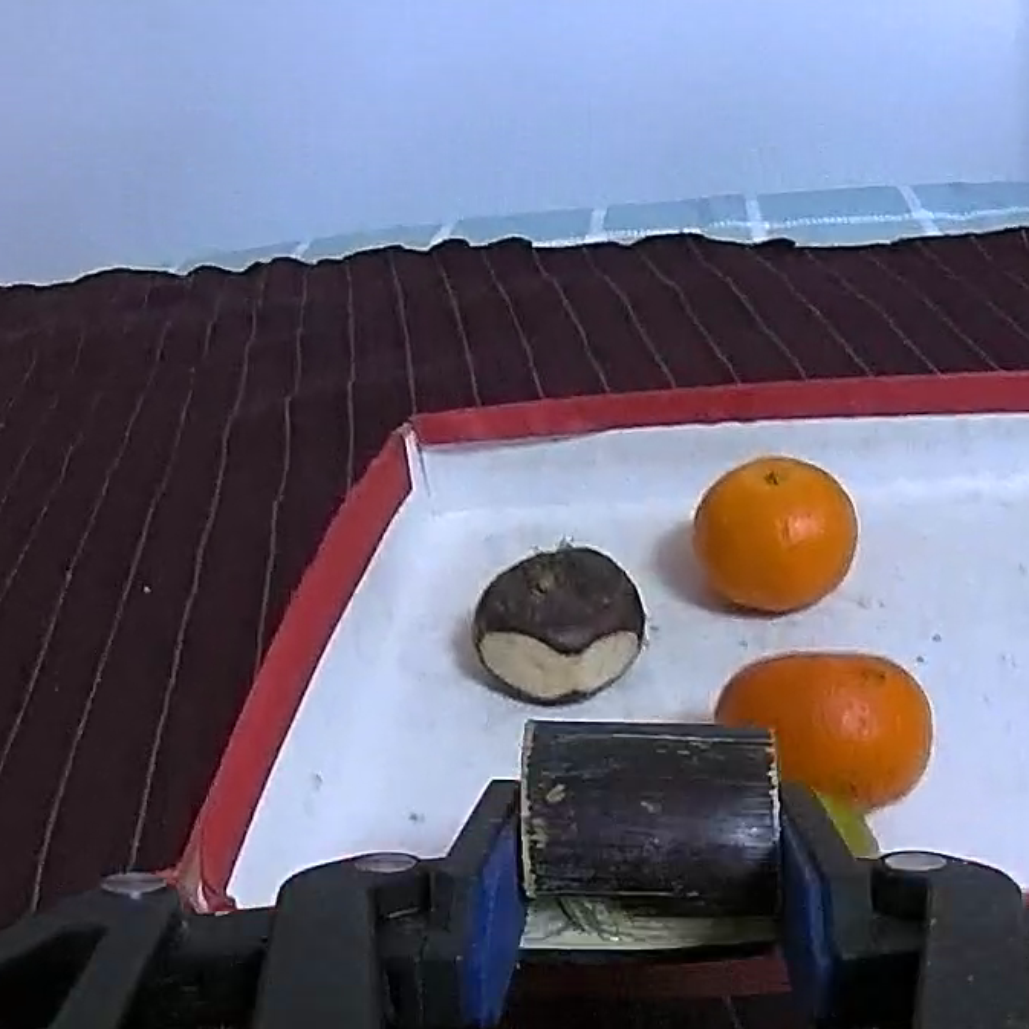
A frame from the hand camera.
**Question:** Is the red-rimmed tray at column 294, row 650 closer to the camera or farther from it than the dark sugarcane segment?
(1) farther
(2) closer
**Answer:** 1

**Question:** Is the dark sugarcane segment over 2 centimeters across?
(1) No
(2) Yes
**Answer:** 2

**Question:** Is the dark sugarcane segment closer to the camera or farther from it than the mandarin?
(1) farther
(2) closer
**Answer:** 2

**Question:** Which way, right or left, should the mandarin be shifted to be centred horizontally in the image?
(1) right
(2) left
**Answer:** 2

